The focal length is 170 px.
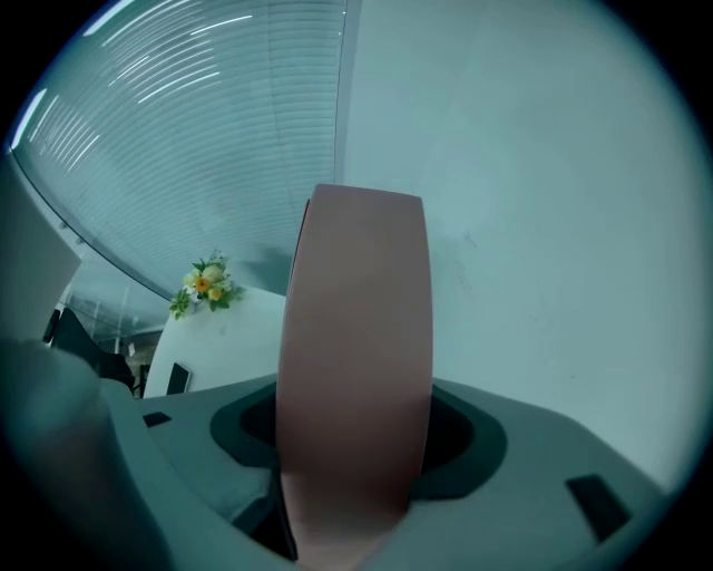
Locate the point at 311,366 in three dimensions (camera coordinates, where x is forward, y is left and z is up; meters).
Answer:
(0.062, 0.018, -0.032)

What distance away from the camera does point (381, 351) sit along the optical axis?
0.219 ft

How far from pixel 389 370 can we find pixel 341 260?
0.05 meters

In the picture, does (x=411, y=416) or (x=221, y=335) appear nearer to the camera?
(x=411, y=416)

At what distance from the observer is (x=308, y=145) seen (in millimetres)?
387

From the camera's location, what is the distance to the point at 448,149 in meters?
0.35

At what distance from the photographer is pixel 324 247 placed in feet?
0.25

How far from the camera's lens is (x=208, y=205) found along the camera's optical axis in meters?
0.45

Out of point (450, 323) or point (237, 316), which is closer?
point (237, 316)

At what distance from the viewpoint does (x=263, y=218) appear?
0.56m

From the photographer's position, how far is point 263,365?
0.38m

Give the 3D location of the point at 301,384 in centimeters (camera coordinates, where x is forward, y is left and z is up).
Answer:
(6.0, 2.2, -3.9)

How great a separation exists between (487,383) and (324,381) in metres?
0.53

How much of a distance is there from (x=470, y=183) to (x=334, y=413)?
19.16 inches

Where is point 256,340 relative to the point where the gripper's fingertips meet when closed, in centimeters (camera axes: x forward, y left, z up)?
(30.1, 26.8, -9.8)

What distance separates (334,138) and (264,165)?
8.73 inches

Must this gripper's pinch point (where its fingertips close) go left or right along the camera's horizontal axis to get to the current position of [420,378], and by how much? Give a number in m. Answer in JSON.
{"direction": "right", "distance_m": 0.035}

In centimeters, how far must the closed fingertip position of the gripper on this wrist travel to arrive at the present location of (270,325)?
40.4

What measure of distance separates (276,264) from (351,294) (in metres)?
0.85

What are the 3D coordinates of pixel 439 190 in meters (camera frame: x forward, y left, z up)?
(0.428, -0.242, 0.281)

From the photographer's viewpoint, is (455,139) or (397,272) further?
(455,139)

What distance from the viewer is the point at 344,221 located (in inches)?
3.14

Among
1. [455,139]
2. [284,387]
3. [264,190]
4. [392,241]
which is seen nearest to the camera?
[284,387]

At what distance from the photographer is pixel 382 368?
0.07m

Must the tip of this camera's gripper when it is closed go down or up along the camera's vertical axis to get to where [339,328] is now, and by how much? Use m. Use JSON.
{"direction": "up", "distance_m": 0.035}

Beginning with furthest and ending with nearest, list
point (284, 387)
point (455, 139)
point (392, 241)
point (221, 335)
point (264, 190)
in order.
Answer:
1. point (264, 190)
2. point (221, 335)
3. point (455, 139)
4. point (392, 241)
5. point (284, 387)

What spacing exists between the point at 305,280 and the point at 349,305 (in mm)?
21
